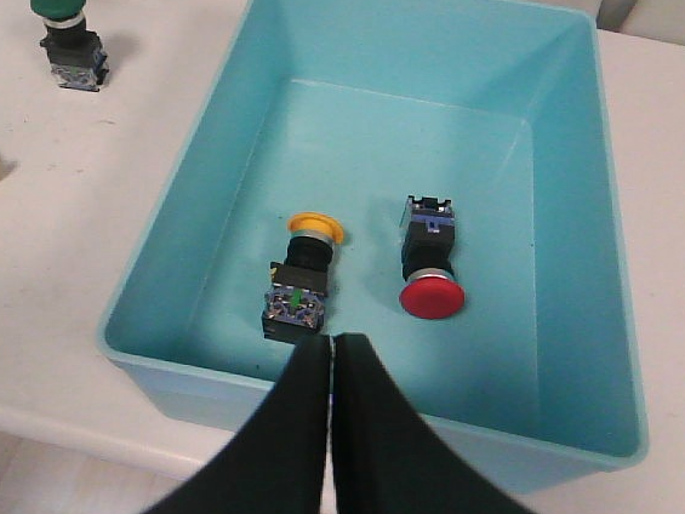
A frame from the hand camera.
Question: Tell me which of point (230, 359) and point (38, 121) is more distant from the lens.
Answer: point (38, 121)

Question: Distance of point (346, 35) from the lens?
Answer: 46.0 cm

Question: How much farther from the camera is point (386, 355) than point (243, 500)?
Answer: 30.8 cm

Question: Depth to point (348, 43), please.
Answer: 46.5 cm

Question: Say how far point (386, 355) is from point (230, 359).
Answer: 9.4 cm

